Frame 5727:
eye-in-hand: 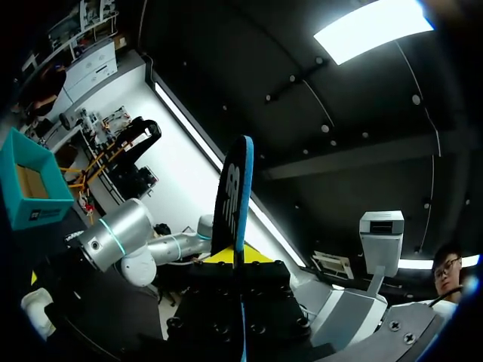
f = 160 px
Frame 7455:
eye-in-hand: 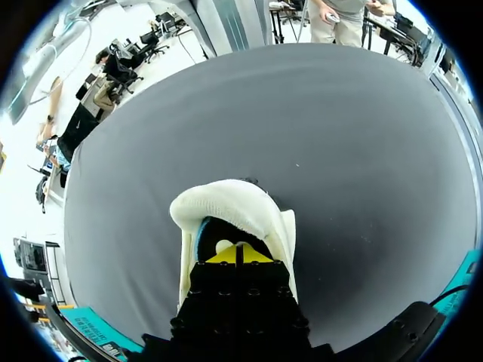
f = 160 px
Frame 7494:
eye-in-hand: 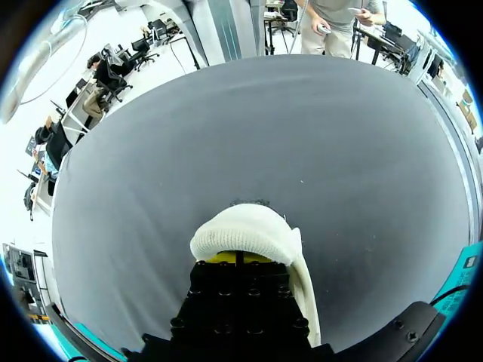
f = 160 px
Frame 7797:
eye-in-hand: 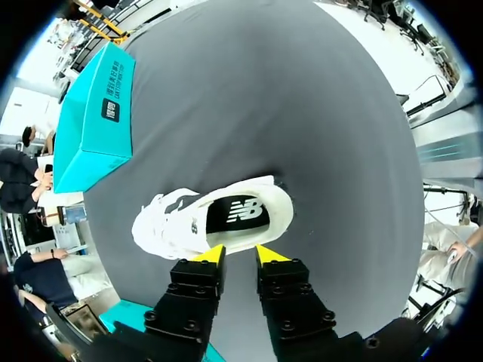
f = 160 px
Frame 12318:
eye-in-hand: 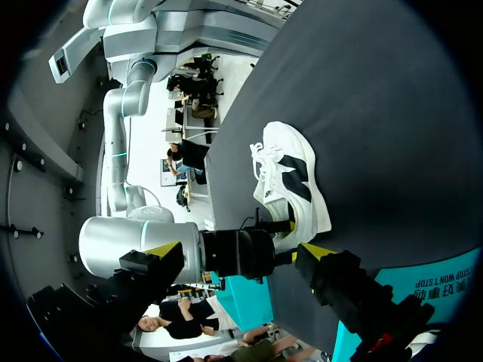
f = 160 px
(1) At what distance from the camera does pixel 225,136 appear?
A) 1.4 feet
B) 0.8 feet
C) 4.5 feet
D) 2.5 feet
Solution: D
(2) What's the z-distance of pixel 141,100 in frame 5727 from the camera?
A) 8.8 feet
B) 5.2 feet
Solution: A
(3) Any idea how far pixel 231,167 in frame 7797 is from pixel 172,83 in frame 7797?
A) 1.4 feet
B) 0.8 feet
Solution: B
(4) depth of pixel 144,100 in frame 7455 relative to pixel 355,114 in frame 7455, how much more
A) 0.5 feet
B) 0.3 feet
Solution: A
